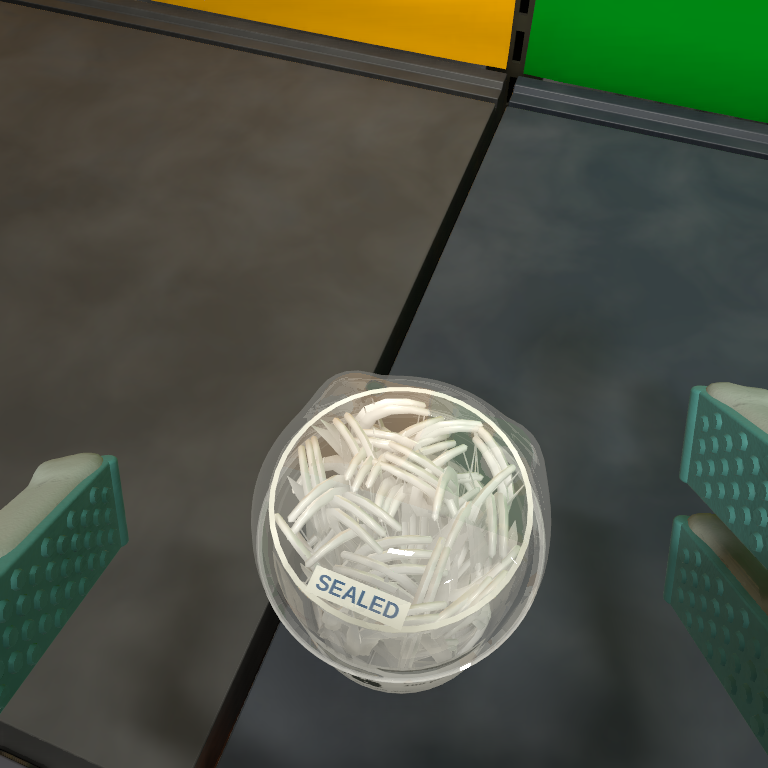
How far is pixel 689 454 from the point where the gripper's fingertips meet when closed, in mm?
53

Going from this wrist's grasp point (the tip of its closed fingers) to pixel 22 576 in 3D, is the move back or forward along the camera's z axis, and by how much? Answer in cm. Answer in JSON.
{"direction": "back", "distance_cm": 2.9}

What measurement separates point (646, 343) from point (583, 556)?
0.09 m

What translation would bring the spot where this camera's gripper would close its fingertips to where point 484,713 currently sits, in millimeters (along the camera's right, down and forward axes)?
(27, 72, 77)

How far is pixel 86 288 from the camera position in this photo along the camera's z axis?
297mm

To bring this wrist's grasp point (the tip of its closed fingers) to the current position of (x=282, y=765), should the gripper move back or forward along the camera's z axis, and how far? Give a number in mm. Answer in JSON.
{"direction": "forward", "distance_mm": 70}

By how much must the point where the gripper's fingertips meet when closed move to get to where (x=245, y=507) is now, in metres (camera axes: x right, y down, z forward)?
(-0.050, 0.019, 0.113)

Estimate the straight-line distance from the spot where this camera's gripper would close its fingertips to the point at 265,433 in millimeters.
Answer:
137

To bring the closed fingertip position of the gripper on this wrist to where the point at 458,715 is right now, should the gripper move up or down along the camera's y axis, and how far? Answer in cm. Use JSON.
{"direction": "down", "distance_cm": 7.2}

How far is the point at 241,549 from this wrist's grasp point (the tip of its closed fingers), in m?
0.12

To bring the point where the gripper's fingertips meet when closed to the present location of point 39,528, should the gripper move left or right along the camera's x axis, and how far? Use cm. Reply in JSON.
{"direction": "left", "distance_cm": 5.5}

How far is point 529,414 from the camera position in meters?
0.26

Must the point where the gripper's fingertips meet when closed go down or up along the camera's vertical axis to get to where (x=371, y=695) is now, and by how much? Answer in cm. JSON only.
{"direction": "down", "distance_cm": 6.8}

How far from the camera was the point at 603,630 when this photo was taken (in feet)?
0.71

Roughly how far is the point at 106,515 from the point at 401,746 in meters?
0.12

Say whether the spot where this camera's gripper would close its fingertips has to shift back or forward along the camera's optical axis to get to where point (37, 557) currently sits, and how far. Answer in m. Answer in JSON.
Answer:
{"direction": "back", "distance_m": 0.024}

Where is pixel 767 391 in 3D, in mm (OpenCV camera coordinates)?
(65, 1, 121)

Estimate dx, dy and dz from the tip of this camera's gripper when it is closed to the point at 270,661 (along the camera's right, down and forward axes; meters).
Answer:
(-0.037, 0.060, 0.086)

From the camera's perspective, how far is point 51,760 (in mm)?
210

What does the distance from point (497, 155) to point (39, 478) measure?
0.27 meters
